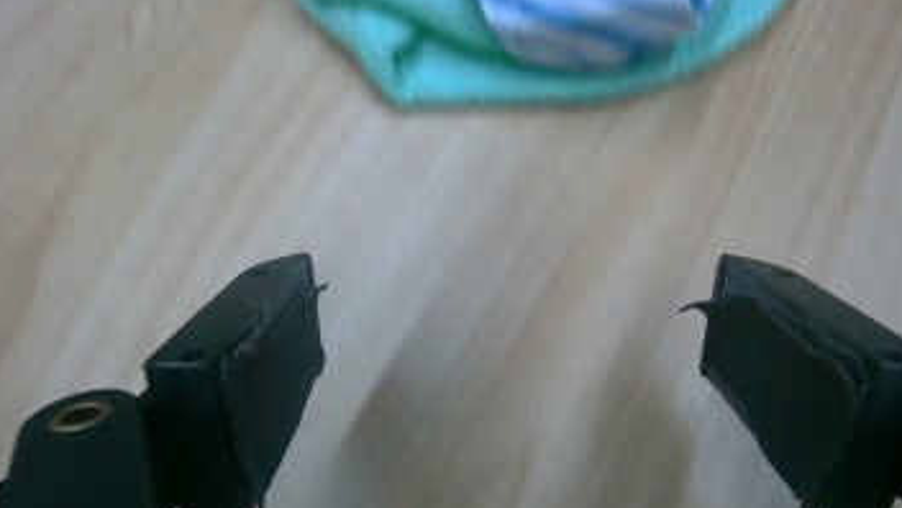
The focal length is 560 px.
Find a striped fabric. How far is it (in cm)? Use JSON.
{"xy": [567, 29], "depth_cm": 13.6}
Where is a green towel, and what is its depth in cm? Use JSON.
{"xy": [416, 34], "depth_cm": 15.0}
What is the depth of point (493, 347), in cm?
11.9
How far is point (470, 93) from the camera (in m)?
0.145
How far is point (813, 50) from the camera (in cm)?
14.9
